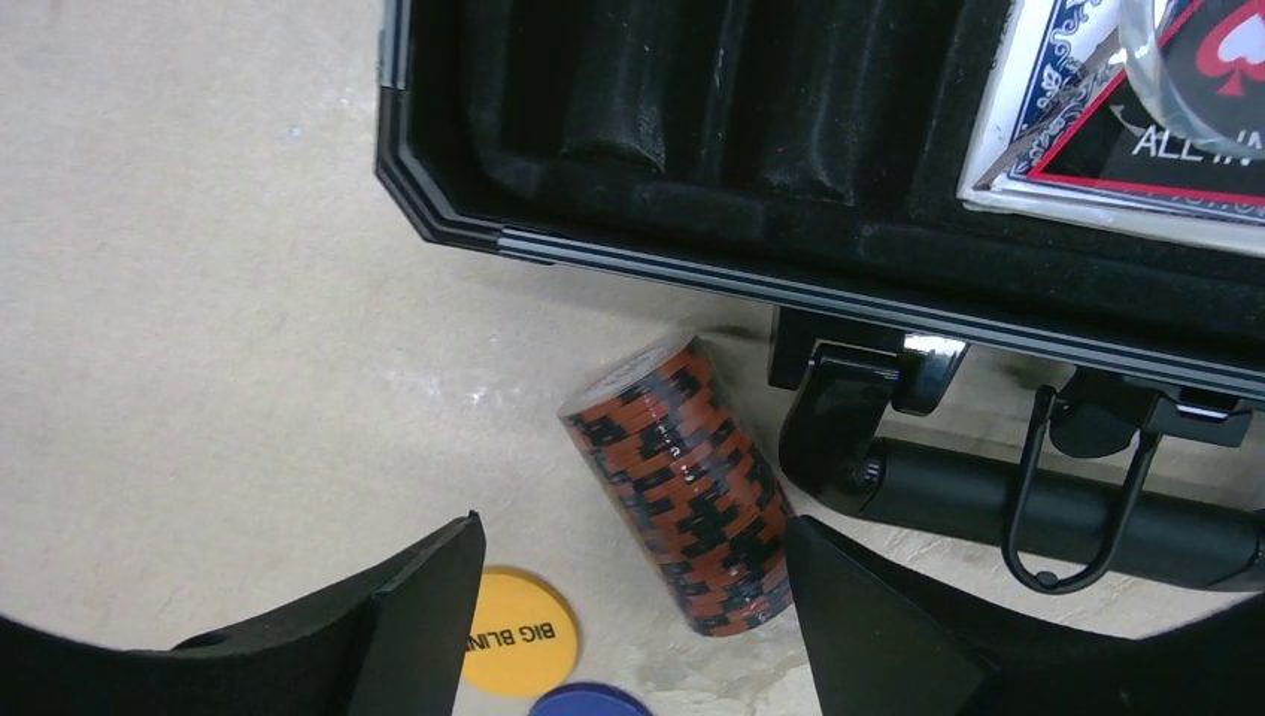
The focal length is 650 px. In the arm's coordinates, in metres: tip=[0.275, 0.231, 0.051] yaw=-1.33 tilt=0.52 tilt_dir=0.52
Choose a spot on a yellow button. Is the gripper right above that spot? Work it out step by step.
Yellow button: at (515, 631)
Going straight down, the gripper lands at: (635, 521)
Error right in the image ≈ -0.045 m
Error up in the image ≈ -0.063 m
Image right, in the arm's axes = (cos(yaw), sin(yaw)) = (cos(-1.33), sin(-1.33)) = (0.238, -0.971)
Image up, in the arm's axes = (-sin(yaw), cos(yaw)) = (0.971, 0.238)
Move = error right × image right + error up × image up = -0.045 × (0.238, -0.971) + (-0.063) × (0.971, 0.238) = (-0.072, 0.029) m
New position = tip + move = (0.275, 0.231) + (-0.072, 0.029) = (0.203, 0.260) m
Length of the move = √((-0.072)² + 0.029²) = 0.078 m
Lined up (within 0.02 m)? 0.078 ≥ 0.02, so no
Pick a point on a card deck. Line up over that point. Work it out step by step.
Card deck: at (1106, 137)
Going straight down, the gripper lands at: (635, 521)
Error right in the image ≈ 0.089 m
Error up in the image ≈ 0.083 m
Image right, in the arm's axes = (cos(yaw), sin(yaw)) = (cos(-1.33), sin(-1.33)) = (0.238, -0.971)
Image up, in the arm's axes = (-sin(yaw), cos(yaw)) = (0.971, 0.238)
Move = error right × image right + error up × image up = 0.089 × (0.238, -0.971) + 0.083 × (0.971, 0.238) = (0.102, -0.067) m
New position = tip + move = (0.275, 0.231) + (0.102, -0.067) = (0.377, 0.164) m
Length of the move = √(0.102² + (-0.067)²) = 0.122 m
Lined up already (within 0.02 m)? 0.122 ≥ 0.02, so no
